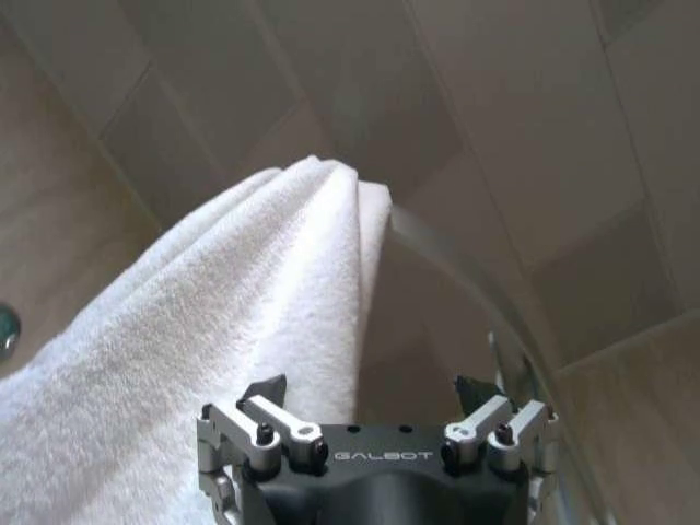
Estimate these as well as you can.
(1) Which one's nearer, pixel (178, 176) or pixel (304, 24)?
Solution: Pixel (304, 24).
(2) depth of pixel (27, 62)
A rough figure will do. Spell it out.
Solution: Ninety-six centimetres.
(3) Along the viewing direction, how far away is pixel (55, 170)? A rough figure will do. Spell it out.
Solution: Ninety-three centimetres.
(4) how far away is pixel (481, 228) from the camera in this shot
A rough figure will do. Spell it out.
Solution: Ninety centimetres.
(5) What distance separates pixel (359, 141) from the camera? A rough figure will do. Spell it out.
Solution: Eighty-nine centimetres.
(6) what is distance of pixel (251, 114) to the camera
A rough figure will do. Spell it out.
Solution: Ninety-one centimetres.
